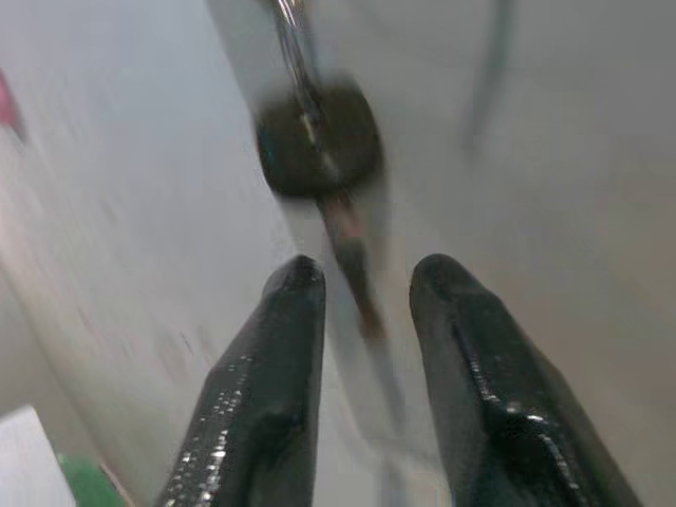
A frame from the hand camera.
<question>Checking: how far is pixel (x=354, y=33) from my camera right now? (in cm)</question>
<answer>~10.3 centimeters</answer>
<question>Does pixel (x=266, y=138) appear closer to the camera than pixel (x=465, y=295) in this picture? (Y/N)</question>
<answer>N</answer>
<question>Hey, which is nearer the camera, pixel (x=374, y=190) or pixel (x=324, y=304)?</question>
<answer>Pixel (x=324, y=304)</answer>
<question>How far is pixel (x=432, y=73) from where the picture was taken? (in cm)</question>
<answer>~9.3 centimeters</answer>
<question>Give me the range from the camera to pixel (x=507, y=57). (in cm)</question>
<answer>~8.1 centimeters</answer>
